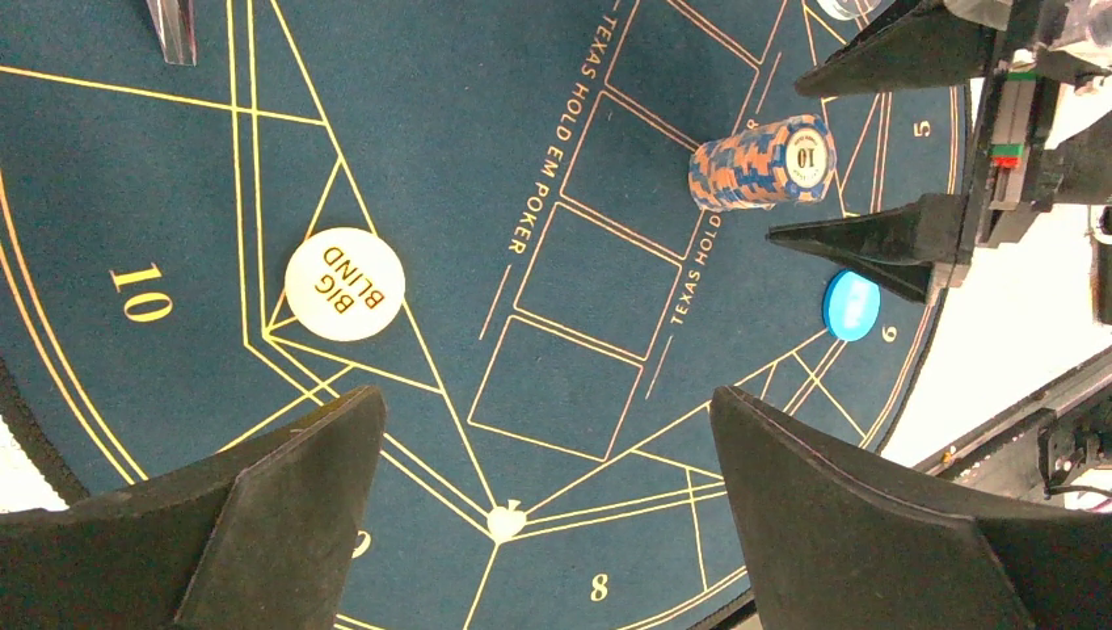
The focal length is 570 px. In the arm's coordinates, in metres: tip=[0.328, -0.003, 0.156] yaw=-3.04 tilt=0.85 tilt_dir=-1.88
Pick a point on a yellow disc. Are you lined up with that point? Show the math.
Yellow disc: at (345, 276)
Spot straight below the gripper: (436, 330)
Offset right in the picture ≈ -0.041 m
Offset up in the picture ≈ 0.027 m
Picture right, in the arm's axes = (cos(yaw), sin(yaw)) = (cos(-3.04), sin(-3.04)) = (-0.995, -0.101)
Picture up, in the arm's axes = (-sin(yaw), cos(yaw)) = (0.101, -0.995)
Move = offset right × picture right + offset up × picture up = -0.041 × (-0.995, -0.101) + 0.027 × (0.101, -0.995) = (0.044, -0.023) m
Target = tip + move = (0.328, -0.003) + (0.044, -0.023) = (0.372, -0.026) m
Length of the move = √(0.044² + (-0.023)²) = 0.050 m
Lined up (within 0.02 m)? 0.050 ≥ 0.02, so no
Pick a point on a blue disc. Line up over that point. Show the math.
Blue disc: at (851, 305)
Spot straight below the gripper: (436, 330)
Offset right in the picture ≈ 0.285 m
Offset up in the picture ≈ 0.004 m
Picture right, in the arm's axes = (cos(yaw), sin(yaw)) = (cos(-3.04), sin(-3.04)) = (-0.995, -0.101)
Picture up, in the arm's axes = (-sin(yaw), cos(yaw)) = (0.101, -0.995)
Move = offset right × picture right + offset up × picture up = 0.285 × (-0.995, -0.101) + 0.004 × (0.101, -0.995) = (-0.283, -0.033) m
Target = tip + move = (0.328, -0.003) + (-0.283, -0.033) = (0.045, -0.036) m
Length of the move = √((-0.283)² + (-0.033)²) = 0.285 m
Lined up already (within 0.02 m)? 0.285 ≥ 0.02, so no
